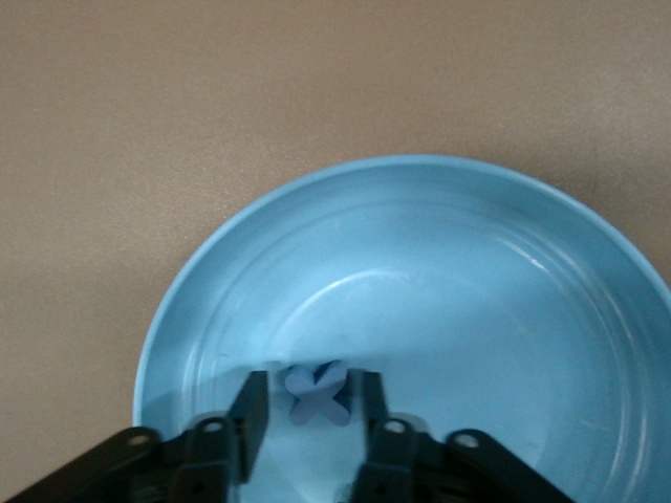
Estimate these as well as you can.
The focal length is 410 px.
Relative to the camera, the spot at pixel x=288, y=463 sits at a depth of 171mm.
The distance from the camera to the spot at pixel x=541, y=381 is 159mm.
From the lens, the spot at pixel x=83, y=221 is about 170mm away.
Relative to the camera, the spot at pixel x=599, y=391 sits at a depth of 154mm.
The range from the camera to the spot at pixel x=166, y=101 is 162mm.
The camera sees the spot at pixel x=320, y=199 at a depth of 145mm.
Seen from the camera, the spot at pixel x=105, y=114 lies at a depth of 164mm.
